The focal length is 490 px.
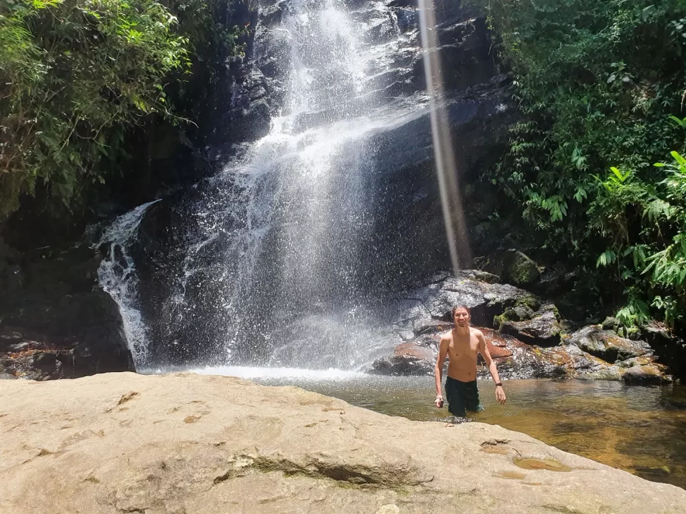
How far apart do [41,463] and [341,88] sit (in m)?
17.2

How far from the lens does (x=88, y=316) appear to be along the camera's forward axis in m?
11.1

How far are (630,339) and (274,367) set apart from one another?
271 inches

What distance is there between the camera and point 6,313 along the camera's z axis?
10.7m

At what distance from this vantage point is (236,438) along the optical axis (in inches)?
92.0

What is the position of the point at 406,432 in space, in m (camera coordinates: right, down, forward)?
(0.34, 0.92, 2.57)

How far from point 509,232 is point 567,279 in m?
2.13

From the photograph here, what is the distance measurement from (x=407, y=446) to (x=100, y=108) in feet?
34.3

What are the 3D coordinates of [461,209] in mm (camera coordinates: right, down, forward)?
(3237, -1304, 13328)

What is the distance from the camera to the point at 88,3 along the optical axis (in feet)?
29.7

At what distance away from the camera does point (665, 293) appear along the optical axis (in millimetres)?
7848

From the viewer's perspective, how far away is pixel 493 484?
75.7 inches

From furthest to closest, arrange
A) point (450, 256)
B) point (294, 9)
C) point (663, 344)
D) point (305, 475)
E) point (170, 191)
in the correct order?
point (294, 9) > point (170, 191) > point (450, 256) > point (663, 344) > point (305, 475)

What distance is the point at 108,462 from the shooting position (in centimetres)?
217

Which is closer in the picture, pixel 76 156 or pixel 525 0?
pixel 76 156

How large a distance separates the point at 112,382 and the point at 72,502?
5.66ft

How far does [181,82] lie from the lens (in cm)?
1599

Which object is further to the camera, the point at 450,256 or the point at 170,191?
the point at 170,191

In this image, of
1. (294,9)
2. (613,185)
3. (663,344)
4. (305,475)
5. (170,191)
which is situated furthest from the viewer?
(294,9)

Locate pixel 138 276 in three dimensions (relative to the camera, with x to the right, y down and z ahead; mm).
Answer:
(-5565, 519, 13312)

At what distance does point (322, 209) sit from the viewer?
45.1ft

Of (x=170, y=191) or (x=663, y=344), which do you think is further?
(x=170, y=191)

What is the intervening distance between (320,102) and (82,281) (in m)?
10.0
